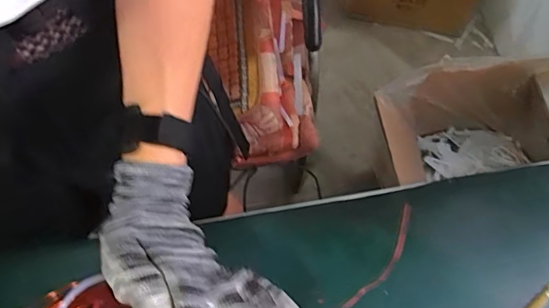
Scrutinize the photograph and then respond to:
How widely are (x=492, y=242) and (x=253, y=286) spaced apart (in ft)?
1.019

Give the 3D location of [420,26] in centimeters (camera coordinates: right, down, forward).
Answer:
(41.8, -36.3, 134.3)

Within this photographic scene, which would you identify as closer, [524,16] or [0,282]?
[0,282]

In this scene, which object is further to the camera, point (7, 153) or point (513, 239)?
point (513, 239)

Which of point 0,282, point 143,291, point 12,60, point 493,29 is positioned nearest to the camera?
point 143,291

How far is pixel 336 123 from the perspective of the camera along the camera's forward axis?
1.318 meters

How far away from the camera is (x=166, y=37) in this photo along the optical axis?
0.316 metres

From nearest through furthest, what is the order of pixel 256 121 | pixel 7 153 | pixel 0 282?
pixel 7 153 < pixel 0 282 < pixel 256 121

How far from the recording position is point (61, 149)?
40.2 cm

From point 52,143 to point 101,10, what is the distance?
4.81 inches

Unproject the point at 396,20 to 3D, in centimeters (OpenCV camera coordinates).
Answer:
(36.0, -39.1, 138.3)

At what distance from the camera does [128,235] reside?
27.5cm

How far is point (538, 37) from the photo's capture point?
129.0 centimetres

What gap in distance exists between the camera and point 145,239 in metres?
0.276

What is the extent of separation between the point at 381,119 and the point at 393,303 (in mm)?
540

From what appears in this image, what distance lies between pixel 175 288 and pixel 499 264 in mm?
365

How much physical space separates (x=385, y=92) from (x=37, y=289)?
2.401 ft

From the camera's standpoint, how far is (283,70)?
80.9 centimetres

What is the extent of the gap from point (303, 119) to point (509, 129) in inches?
25.46

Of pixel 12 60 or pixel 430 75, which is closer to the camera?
pixel 12 60

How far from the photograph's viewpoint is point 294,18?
0.884m

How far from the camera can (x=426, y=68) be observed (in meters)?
0.993

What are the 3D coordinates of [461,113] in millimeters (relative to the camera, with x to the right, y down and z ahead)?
(435, -90, 1069)
